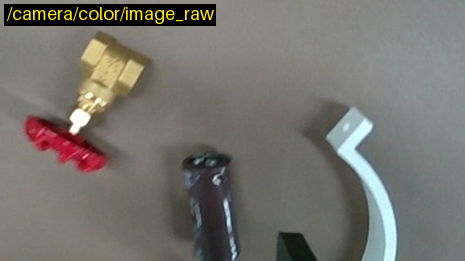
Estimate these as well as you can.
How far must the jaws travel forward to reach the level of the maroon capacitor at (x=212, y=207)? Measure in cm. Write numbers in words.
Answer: twelve centimetres
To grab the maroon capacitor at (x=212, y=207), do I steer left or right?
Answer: right
